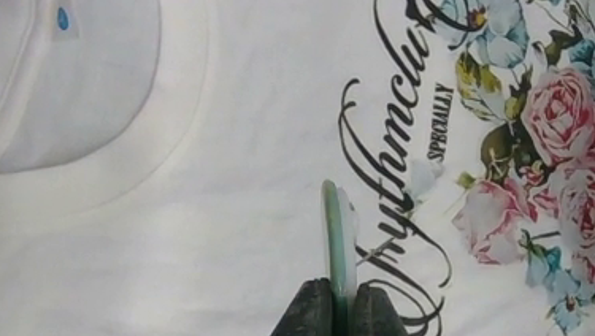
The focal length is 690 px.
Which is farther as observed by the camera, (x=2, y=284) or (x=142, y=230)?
(x=142, y=230)

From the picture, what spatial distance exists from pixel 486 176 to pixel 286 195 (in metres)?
0.118

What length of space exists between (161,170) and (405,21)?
0.152m

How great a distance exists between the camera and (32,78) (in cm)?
29.9

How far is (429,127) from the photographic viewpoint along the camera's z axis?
0.367 meters

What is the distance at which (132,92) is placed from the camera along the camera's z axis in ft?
1.029

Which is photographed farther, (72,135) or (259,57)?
(259,57)

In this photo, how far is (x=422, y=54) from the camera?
369 millimetres

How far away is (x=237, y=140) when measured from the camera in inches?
12.94

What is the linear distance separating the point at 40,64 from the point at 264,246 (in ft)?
0.414

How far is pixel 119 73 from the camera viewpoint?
0.313m

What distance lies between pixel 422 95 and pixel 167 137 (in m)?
0.138

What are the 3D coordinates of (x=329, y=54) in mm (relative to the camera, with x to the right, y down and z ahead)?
(17, -57, 350)

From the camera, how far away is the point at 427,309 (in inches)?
14.08

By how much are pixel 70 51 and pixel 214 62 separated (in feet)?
0.206

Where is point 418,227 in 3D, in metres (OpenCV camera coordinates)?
(0.064, 0.032, 0.359)

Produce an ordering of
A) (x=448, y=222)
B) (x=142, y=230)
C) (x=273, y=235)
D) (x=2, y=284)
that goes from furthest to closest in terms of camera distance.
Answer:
(x=448, y=222) > (x=273, y=235) > (x=142, y=230) > (x=2, y=284)

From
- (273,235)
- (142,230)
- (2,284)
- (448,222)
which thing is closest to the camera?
(2,284)

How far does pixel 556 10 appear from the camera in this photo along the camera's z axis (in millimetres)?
404

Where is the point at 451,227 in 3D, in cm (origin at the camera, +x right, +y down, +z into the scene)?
(8.4, 3.2, 36.6)

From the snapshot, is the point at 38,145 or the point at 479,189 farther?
the point at 479,189

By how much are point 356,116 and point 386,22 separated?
2.11 inches

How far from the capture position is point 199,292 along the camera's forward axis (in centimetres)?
31.7
